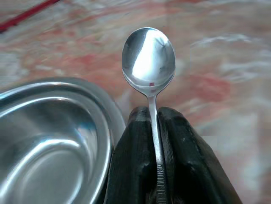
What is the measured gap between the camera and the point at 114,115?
0.379 ft

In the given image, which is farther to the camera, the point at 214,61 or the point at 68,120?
the point at 214,61

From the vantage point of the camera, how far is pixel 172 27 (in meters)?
0.299

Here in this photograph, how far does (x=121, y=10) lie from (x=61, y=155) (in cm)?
36.1

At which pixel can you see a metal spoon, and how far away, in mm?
(148, 59), 124 mm

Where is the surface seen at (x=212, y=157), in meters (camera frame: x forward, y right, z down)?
(0.061, 0.028, 0.021)

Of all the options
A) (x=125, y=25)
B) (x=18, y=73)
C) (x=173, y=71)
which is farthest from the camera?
(x=125, y=25)

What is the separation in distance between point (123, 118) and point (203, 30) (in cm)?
23.7

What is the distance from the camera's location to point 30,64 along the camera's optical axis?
0.944 ft

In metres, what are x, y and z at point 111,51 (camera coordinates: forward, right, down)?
(0.273, -0.039, -0.078)

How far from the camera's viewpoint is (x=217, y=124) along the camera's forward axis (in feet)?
0.504

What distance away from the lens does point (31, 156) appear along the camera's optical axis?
0.140 metres

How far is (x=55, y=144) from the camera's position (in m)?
0.143

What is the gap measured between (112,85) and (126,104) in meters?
0.041

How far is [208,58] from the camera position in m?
0.220

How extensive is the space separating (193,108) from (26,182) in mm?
162

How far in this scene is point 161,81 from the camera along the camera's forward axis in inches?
4.71

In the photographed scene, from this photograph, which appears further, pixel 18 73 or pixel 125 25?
pixel 125 25
